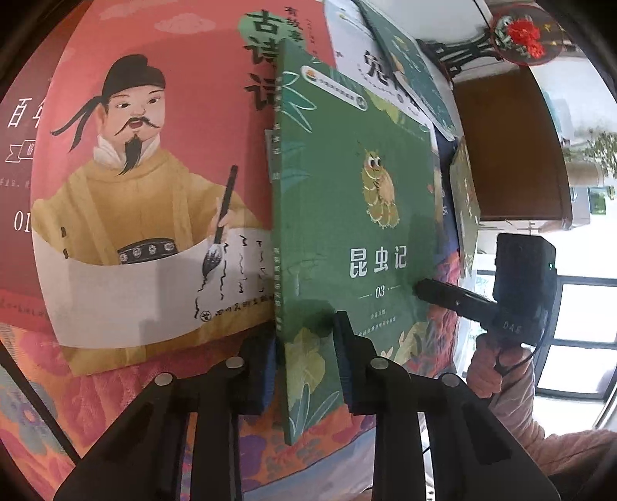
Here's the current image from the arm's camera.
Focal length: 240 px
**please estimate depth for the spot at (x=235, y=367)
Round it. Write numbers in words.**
Seven centimetres.

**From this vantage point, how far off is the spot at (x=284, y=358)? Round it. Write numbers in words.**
Eleven centimetres.

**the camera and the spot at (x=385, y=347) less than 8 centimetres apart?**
No.

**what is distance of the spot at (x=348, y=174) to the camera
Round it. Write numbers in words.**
Twelve centimetres.

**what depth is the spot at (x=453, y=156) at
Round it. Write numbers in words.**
Twenty-seven centimetres.

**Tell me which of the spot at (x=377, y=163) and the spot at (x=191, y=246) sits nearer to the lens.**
The spot at (x=191, y=246).

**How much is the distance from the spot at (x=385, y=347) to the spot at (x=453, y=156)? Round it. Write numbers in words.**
Twenty-seven centimetres.

